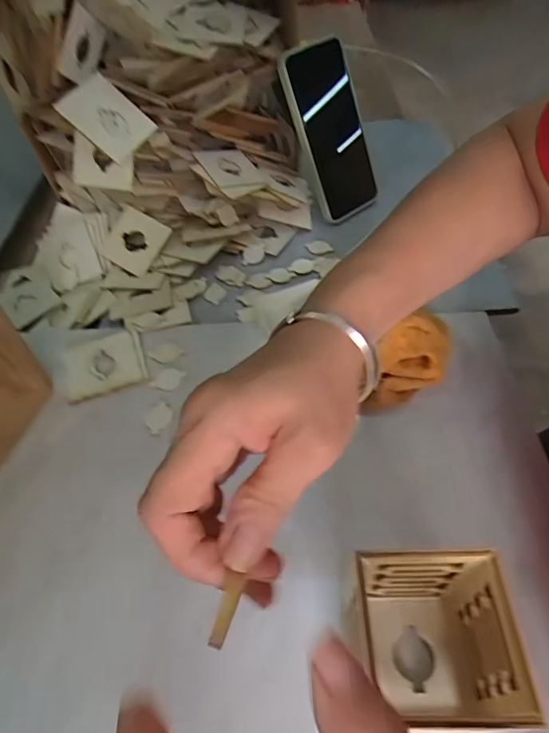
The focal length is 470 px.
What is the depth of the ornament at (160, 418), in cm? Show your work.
Edges: (146, 427), (171, 408)
Real size ~ 2.5 cm
Apparent size = sqrt((171 - 146)**2 + (427 - 408)**2) = 31 px
Depth = focal length * real size / apparent size = 470 * 2.5 / 31 = 37.9 cm
